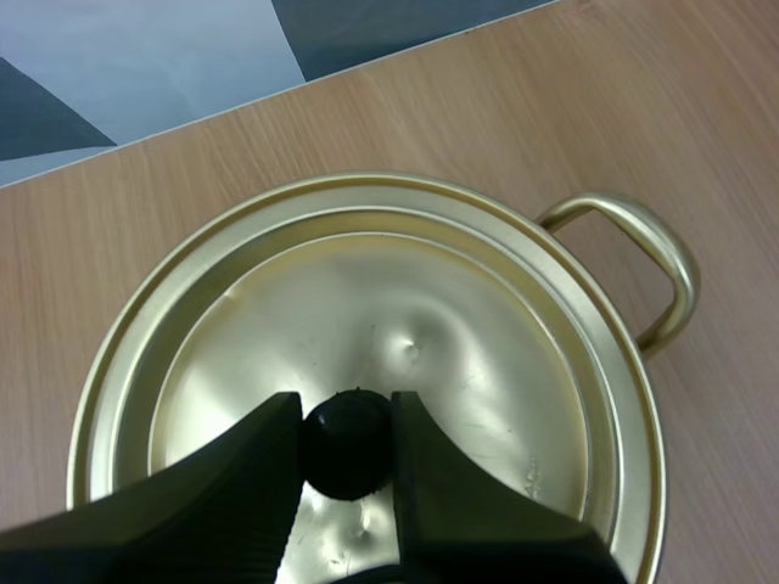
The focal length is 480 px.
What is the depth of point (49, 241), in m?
0.252
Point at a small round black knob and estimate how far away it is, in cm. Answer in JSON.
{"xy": [347, 431], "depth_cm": 11.6}
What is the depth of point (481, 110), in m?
0.254
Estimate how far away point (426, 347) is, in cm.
15.1
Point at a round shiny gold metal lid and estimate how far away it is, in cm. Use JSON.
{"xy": [380, 282], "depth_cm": 15.7}
